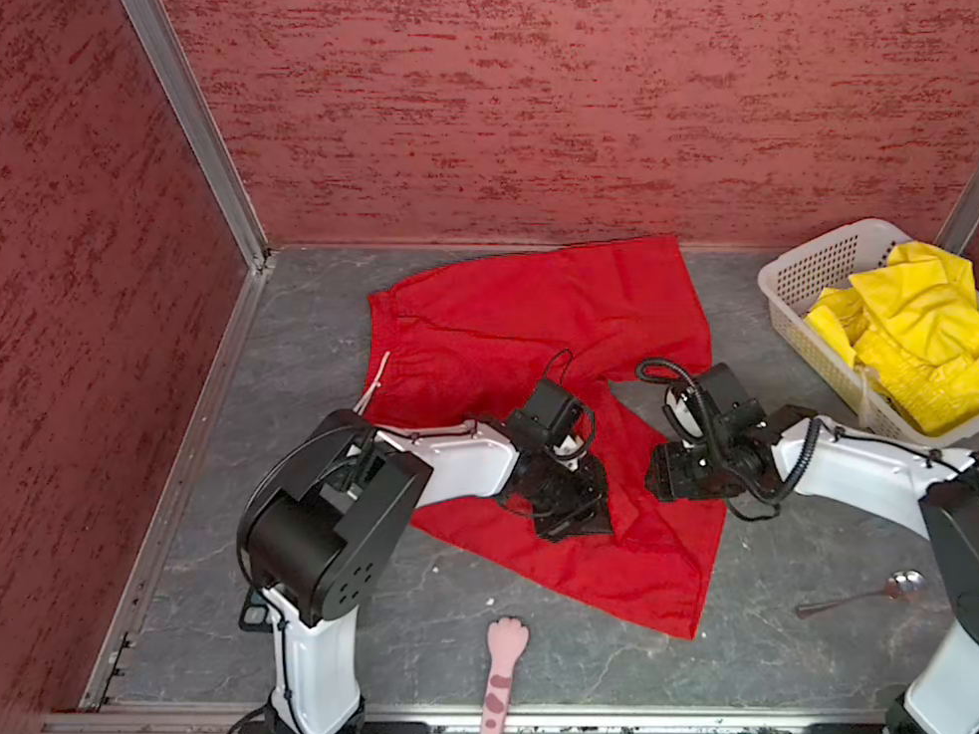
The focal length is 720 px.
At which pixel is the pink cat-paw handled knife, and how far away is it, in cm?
(507, 638), 81.3 cm
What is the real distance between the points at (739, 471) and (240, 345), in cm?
82.1
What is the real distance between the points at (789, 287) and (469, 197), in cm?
53.3
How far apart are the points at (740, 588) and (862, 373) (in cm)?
32.1
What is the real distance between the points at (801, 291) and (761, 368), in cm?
15.1
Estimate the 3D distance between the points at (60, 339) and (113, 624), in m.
0.366
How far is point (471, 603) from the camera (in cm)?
86.2
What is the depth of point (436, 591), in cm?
87.3
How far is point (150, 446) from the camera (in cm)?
97.7
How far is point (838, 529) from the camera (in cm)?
92.6
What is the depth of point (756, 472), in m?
0.692
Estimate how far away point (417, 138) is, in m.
1.099
